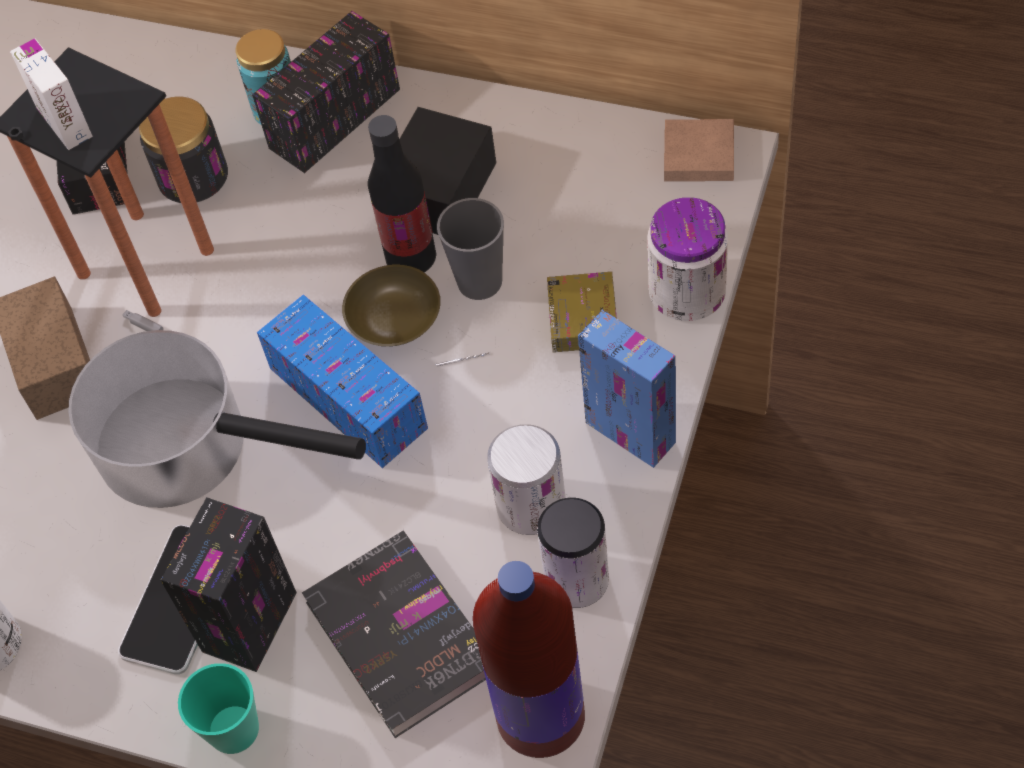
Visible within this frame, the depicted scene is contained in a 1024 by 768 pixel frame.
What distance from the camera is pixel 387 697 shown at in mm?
1703

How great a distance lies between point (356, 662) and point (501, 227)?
50.2 centimetres

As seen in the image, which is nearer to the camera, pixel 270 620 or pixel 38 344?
pixel 270 620

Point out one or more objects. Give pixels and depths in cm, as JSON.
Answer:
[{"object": "can", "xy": [525, 475], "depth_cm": 172.6}, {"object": "bottle", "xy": [530, 660], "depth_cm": 148.6}]

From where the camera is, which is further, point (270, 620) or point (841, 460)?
point (841, 460)

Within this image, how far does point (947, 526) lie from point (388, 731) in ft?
3.65

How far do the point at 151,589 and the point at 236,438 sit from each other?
0.19 meters

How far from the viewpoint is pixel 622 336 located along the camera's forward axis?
1730 millimetres

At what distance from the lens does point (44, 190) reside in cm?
190.3

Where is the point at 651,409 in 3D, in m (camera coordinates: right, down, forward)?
(0.140, 0.026, 1.743)

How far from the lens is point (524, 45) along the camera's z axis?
209.5 cm

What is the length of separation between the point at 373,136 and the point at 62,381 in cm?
44.2

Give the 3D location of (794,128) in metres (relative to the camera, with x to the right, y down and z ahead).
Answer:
(0.479, -0.433, 2.933)

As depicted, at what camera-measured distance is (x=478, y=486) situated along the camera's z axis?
1.85 meters

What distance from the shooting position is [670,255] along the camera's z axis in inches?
72.62

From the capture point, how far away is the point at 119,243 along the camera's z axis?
188.5 cm

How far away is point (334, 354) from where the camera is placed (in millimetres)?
1864

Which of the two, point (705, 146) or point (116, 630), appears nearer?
point (116, 630)
